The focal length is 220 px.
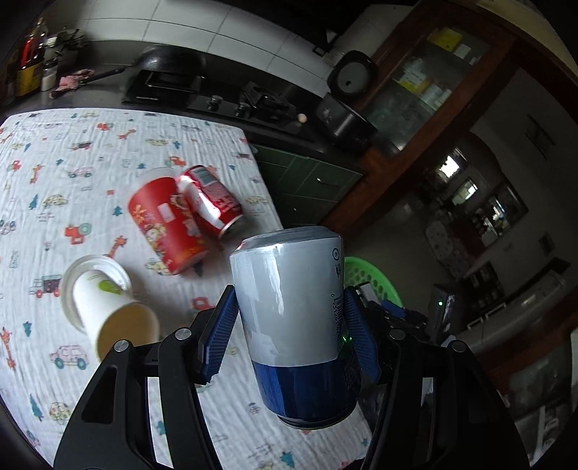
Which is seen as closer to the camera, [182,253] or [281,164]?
[182,253]

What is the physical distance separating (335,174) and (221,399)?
0.978m

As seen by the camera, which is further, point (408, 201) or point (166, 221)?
point (408, 201)

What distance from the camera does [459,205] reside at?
3940mm

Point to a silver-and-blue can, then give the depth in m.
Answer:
(294, 325), 0.091 m

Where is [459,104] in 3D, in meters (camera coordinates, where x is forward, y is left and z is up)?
(0.680, -0.781, 0.600)

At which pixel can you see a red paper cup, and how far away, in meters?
(166, 224), 0.221 meters

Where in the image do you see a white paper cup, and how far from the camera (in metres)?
[116,318], 0.119 metres

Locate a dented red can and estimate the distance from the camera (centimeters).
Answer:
(211, 200), 28.6 centimeters

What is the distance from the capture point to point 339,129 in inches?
37.20

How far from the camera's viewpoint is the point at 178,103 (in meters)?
0.536

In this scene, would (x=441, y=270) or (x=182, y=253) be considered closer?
(x=182, y=253)

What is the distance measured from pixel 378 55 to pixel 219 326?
1515 mm

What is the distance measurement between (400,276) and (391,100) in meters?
1.786

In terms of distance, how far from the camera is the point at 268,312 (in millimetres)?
94

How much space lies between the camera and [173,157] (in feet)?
1.235

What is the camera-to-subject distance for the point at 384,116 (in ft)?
3.488

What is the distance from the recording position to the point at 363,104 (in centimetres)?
110.1

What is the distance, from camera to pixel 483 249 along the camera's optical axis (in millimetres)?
3202

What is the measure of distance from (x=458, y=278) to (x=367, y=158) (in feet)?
11.569

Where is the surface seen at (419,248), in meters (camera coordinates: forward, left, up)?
(3.025, -1.973, -0.229)
